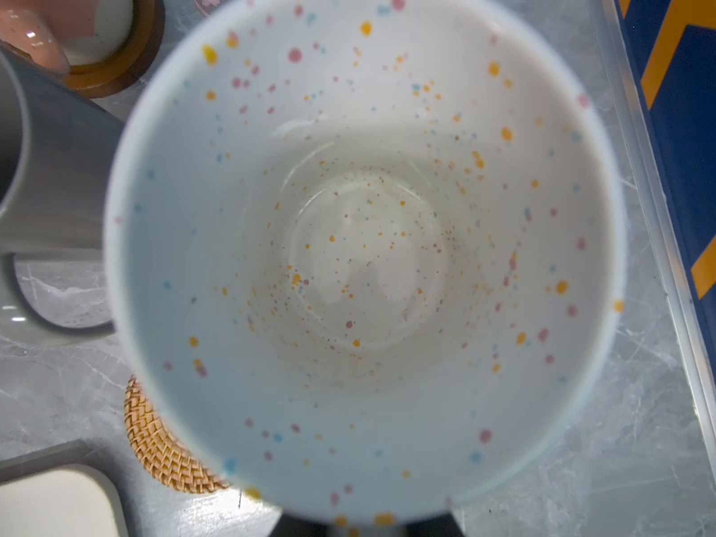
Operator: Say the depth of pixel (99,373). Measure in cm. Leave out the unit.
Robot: 22.7
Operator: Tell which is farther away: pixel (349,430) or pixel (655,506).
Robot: pixel (655,506)
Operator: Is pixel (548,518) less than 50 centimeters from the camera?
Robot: yes
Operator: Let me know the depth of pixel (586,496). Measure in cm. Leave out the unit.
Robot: 22.0
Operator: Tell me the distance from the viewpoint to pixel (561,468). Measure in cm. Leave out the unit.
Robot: 22.1
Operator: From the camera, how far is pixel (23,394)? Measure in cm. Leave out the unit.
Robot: 22.8
